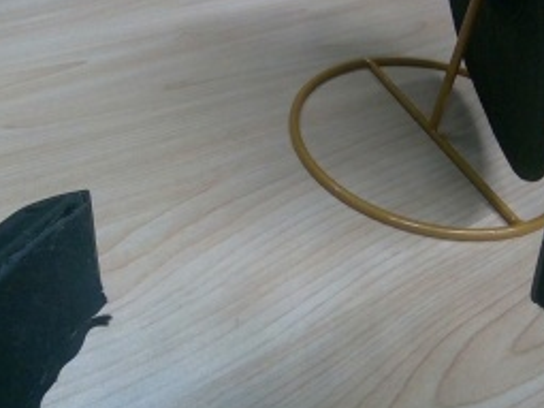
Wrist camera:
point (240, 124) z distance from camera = 10.2 inches.
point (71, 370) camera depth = 6.3 inches.
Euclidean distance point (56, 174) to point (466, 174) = 8.1 inches.
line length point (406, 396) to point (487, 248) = 3.2 inches.
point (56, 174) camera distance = 8.9 inches.
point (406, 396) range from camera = 6.2 inches.
